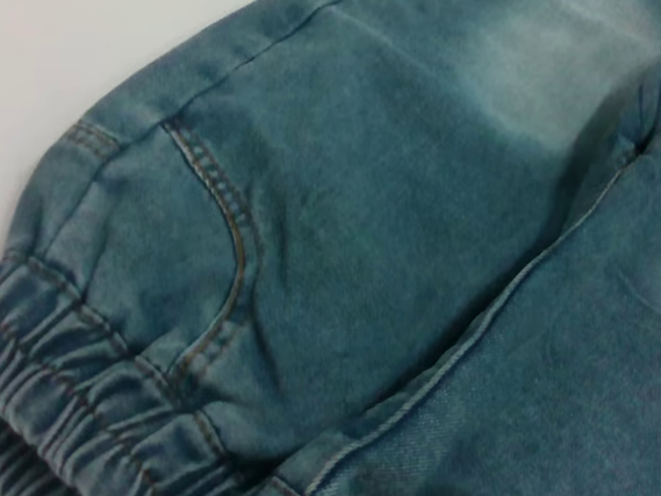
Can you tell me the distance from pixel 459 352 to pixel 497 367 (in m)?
0.016

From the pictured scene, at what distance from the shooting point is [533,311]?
0.298 m

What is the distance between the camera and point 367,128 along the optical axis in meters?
0.326

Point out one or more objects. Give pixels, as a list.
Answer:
- elastic waist band (55, 411)

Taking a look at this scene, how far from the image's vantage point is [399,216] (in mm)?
307

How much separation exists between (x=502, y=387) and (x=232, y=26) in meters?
0.203

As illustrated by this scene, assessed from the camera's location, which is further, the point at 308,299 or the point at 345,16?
the point at 345,16

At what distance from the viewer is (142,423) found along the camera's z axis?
9.09 inches

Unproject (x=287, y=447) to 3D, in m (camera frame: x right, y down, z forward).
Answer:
(-0.015, 0.069, 0.244)

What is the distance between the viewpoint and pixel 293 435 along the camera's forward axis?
0.247 metres

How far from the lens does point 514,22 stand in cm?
39.4

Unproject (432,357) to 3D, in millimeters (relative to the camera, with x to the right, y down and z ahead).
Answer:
(40, 43, 280)

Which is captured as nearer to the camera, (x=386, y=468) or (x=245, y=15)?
(x=386, y=468)

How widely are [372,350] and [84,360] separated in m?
0.105

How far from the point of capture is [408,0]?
1.239 feet

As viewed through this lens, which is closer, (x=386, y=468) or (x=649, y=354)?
(x=386, y=468)

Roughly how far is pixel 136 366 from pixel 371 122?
0.156 meters

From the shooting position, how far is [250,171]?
0.973 ft
